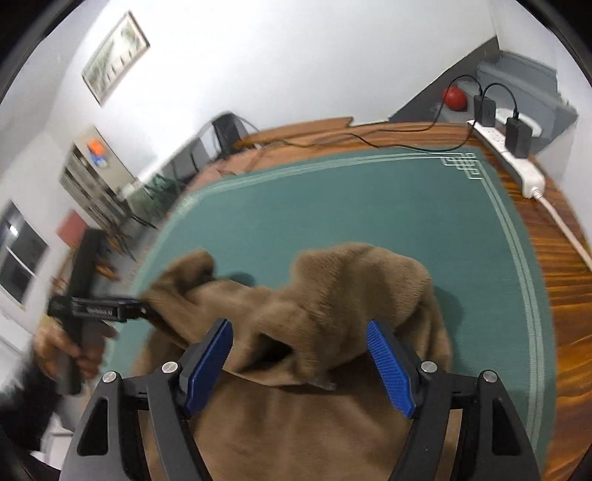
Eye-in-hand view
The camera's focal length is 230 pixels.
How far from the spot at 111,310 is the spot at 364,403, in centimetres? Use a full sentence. The 3D distance between the spot at 364,403 and the spot at 111,310 comes to 25.7 cm.
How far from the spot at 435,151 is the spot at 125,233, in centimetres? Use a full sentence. The 3D distance between the spot at 125,233 and the spot at 435,151 comes to 362.8 cm.
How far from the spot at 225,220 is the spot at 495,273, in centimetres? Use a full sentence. The 3D distance between the spot at 495,273 and the spot at 225,220 comes to 46.0 cm.
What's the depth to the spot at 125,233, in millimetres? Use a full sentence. Seen from the camera, the spot at 125,233 lies at a depth of 2611 mm.
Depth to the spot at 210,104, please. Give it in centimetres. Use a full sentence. In this image, the depth of the spot at 210,104 is roughly 165.4 cm.
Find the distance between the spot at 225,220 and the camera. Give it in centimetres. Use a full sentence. In camera coordinates, the spot at 225,220 has a depth of 43.9 cm.
